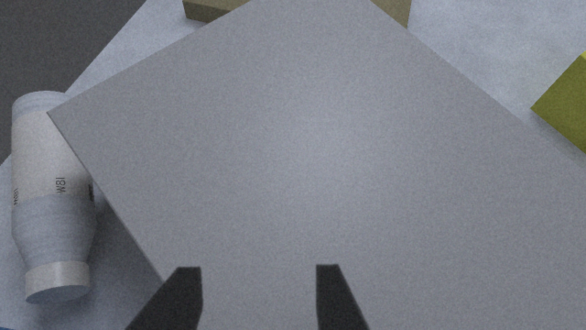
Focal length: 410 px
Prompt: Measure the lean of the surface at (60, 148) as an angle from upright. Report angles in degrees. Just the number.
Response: 55

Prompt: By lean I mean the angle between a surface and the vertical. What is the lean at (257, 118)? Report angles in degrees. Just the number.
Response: 90

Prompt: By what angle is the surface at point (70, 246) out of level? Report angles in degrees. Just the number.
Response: 50

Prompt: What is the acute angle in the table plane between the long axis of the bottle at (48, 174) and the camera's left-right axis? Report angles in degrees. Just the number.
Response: 73

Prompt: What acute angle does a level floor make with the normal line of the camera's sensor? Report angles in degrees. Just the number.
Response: 63

